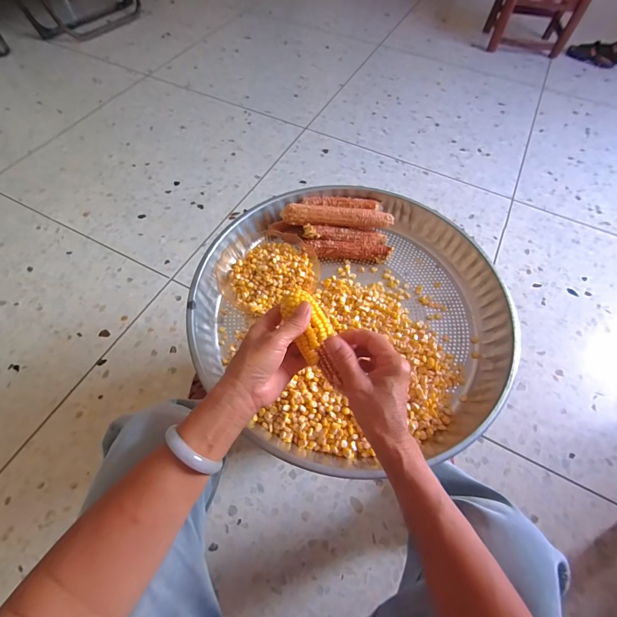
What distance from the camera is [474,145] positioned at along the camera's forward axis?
1390 millimetres

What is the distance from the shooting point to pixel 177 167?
4.099 ft

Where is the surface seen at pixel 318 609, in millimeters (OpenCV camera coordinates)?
(20, 596, 632)

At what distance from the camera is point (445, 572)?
10.18 inches

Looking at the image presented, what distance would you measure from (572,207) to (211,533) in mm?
1576

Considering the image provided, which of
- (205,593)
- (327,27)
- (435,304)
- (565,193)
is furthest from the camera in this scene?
(327,27)

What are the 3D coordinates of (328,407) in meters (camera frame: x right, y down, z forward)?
(0.029, 0.140, 0.454)

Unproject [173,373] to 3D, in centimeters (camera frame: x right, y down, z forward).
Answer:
(-36.2, 17.4, 85.3)

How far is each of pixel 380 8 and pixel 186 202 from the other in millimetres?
2044

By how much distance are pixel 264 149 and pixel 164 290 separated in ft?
2.41

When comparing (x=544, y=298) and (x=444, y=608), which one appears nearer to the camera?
(x=444, y=608)

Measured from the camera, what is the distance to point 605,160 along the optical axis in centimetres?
139.7

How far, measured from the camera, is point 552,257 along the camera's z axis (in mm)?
1099

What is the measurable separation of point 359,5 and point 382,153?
5.008 feet

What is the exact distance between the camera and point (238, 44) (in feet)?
5.65

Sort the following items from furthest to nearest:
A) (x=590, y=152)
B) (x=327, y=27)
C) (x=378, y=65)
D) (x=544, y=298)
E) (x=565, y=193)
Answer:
(x=327, y=27), (x=378, y=65), (x=590, y=152), (x=565, y=193), (x=544, y=298)

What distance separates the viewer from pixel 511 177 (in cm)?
129.8

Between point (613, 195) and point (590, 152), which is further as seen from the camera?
point (590, 152)

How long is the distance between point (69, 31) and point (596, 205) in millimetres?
2678

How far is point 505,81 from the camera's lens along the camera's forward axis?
1.69 m

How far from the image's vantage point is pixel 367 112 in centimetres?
148.3

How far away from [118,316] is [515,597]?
1006 millimetres

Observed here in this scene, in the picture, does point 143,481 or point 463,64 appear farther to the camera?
point 463,64
